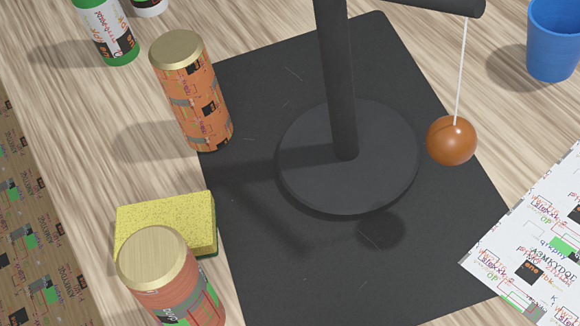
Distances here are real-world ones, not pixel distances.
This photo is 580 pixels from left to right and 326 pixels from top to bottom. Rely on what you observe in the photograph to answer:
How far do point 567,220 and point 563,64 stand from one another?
0.549 ft

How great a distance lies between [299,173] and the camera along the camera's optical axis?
2.014ft

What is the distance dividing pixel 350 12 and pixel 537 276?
15.35 inches

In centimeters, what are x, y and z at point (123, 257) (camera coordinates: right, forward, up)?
(-12.0, 44.8, -6.8)

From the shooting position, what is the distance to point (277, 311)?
0.549m

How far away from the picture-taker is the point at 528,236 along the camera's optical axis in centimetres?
55.6

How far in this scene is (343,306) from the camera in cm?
54.3

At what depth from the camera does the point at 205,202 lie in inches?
23.46

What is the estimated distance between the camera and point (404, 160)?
605 millimetres

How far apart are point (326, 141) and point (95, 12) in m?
0.302

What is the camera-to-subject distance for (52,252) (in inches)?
65.26

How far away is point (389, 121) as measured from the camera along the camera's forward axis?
2.085 feet

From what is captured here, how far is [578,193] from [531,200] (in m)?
0.043

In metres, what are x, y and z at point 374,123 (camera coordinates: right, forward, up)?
(0.087, 0.637, 0.040)

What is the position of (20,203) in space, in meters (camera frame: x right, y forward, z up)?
(-0.770, 1.769, -0.116)

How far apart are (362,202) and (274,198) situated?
9.1 centimetres

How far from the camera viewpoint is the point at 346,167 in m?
0.610

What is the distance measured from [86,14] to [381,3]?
0.349 meters
